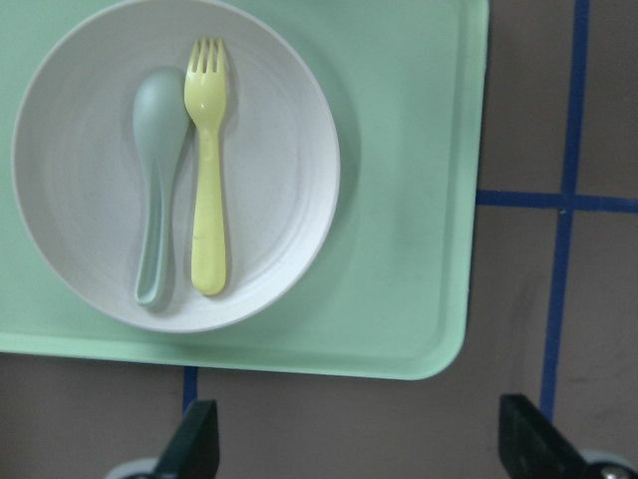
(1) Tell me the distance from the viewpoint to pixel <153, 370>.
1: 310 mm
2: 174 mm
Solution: 1
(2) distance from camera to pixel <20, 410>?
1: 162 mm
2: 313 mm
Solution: 2
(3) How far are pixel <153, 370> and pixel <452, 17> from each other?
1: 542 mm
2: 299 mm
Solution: 2
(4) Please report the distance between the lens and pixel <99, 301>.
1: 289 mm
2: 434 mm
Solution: 1
